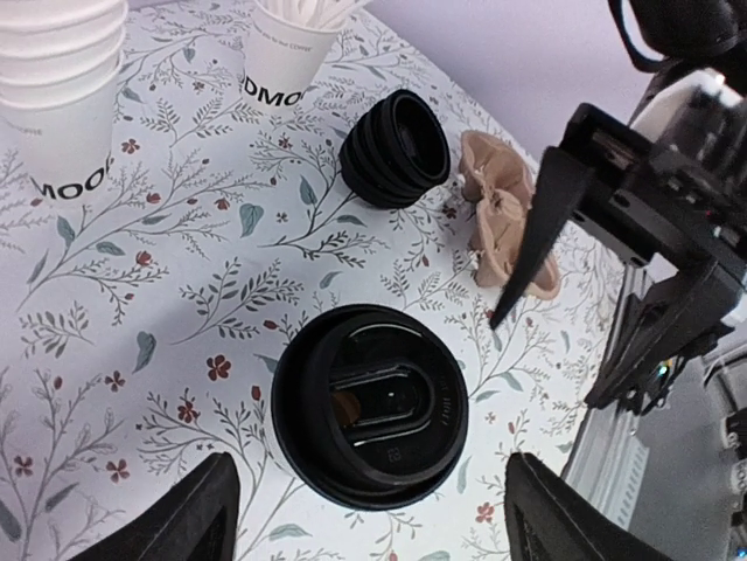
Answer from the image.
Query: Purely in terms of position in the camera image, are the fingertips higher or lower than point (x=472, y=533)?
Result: The fingertips are higher in the camera image.
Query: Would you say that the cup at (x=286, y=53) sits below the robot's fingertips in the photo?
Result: No.
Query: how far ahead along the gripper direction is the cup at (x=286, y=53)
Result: The cup at (x=286, y=53): 286 mm.
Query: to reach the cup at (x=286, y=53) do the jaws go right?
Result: No
